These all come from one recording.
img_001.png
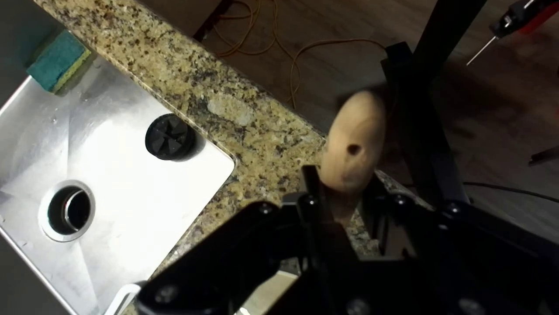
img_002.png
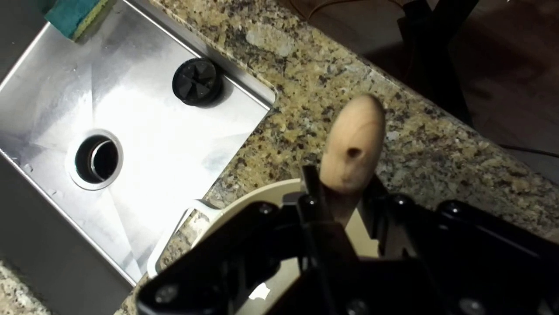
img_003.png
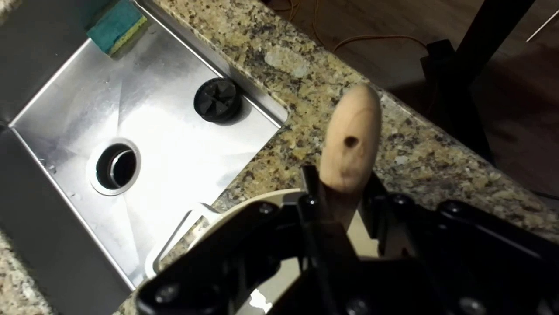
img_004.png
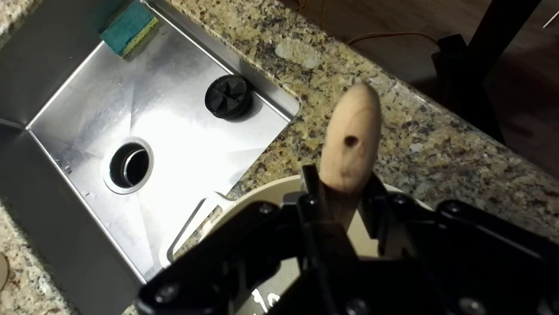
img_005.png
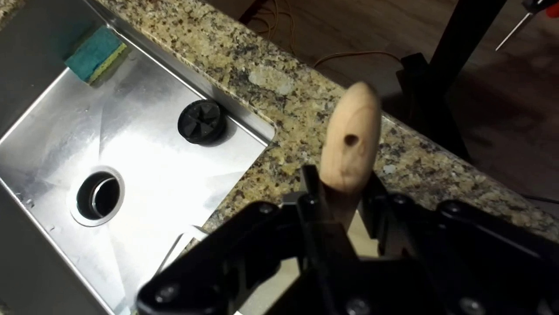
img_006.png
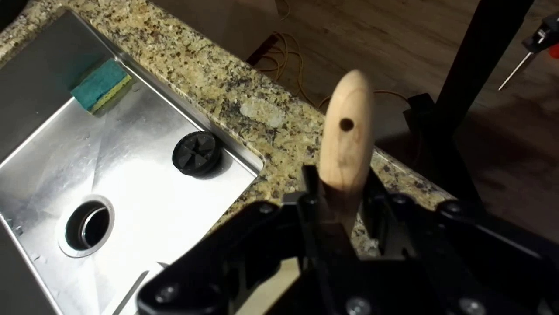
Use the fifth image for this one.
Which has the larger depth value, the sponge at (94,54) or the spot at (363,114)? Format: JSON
{"value": "sponge at (94,54)"}
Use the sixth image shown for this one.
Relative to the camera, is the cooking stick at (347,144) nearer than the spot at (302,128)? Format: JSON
{"value": true}
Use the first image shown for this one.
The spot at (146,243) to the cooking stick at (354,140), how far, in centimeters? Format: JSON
{"value_cm": 52.4}
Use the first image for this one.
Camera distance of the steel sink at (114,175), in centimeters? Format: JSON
{"value_cm": 59.1}
